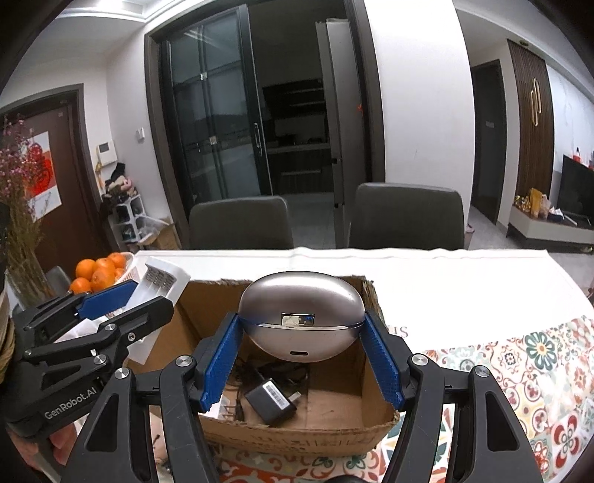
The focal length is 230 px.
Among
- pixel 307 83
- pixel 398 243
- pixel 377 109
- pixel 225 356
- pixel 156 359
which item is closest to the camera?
pixel 225 356

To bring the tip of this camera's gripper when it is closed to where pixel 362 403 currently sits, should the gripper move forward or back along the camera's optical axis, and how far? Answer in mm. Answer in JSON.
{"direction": "forward", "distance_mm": 97}

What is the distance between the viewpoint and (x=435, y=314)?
1.121 feet

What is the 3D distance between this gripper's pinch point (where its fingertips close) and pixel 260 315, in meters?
0.032

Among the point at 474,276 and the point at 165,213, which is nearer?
the point at 474,276

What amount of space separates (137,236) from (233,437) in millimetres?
1914

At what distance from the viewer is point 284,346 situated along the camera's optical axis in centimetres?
10.6

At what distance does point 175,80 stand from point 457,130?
75.78 inches

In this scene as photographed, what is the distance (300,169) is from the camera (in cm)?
315.6

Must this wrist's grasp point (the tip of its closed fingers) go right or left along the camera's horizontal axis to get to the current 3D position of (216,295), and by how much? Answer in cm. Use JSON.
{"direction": "left", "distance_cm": 9.5}

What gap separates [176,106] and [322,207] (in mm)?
2061

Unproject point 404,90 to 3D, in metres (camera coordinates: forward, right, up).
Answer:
(0.907, 0.562, 0.894)

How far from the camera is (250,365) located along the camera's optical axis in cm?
27.7

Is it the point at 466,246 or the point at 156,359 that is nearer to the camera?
the point at 156,359

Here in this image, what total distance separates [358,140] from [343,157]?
0.502 ft

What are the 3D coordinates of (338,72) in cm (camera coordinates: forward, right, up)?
(109.2, 24.0, 116.2)

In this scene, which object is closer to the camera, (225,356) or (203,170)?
(225,356)

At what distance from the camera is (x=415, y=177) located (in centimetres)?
116.0

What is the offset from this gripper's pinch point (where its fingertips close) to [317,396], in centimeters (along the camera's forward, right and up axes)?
(11.8, 2.0, -13.9)

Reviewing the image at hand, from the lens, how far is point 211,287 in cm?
23.8

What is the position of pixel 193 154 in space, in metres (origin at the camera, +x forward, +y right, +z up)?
(1.439, -0.792, 0.751)

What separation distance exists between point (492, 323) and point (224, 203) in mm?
760

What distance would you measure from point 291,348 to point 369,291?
120mm

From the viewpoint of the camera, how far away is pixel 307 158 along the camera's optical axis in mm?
3052

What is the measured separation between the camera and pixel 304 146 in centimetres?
297.3

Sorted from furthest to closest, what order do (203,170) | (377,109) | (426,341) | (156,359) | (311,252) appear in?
(203,170) → (377,109) → (311,252) → (426,341) → (156,359)

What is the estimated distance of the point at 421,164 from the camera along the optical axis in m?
1.110
